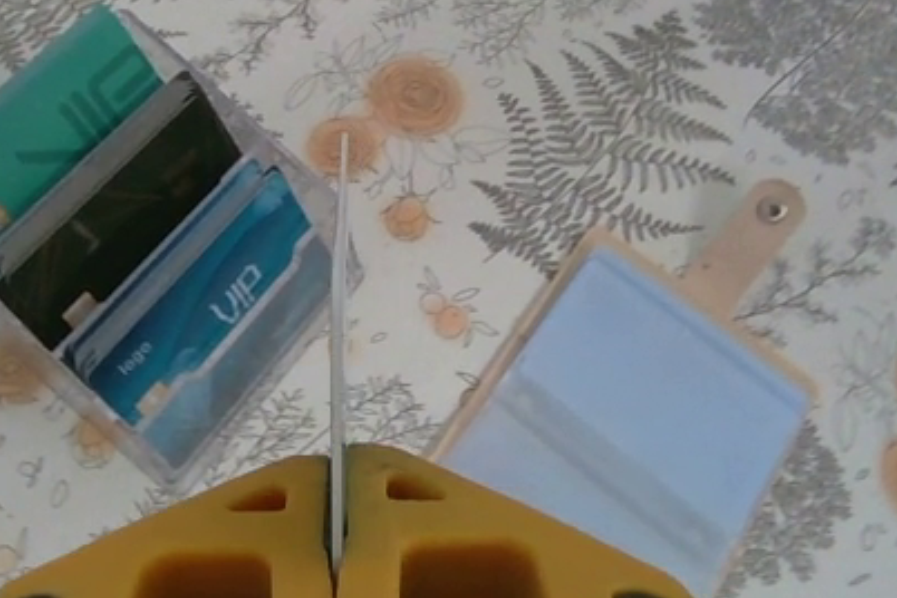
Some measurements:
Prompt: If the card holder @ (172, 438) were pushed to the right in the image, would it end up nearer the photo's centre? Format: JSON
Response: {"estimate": "yes"}

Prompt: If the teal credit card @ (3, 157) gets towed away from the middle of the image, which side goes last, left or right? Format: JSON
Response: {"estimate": "right"}

